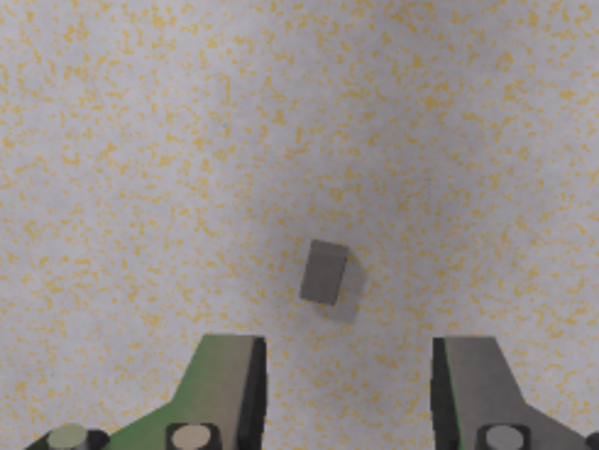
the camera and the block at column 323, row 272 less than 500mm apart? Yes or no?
Yes

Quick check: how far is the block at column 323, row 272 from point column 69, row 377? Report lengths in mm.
151

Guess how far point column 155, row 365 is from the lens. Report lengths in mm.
438

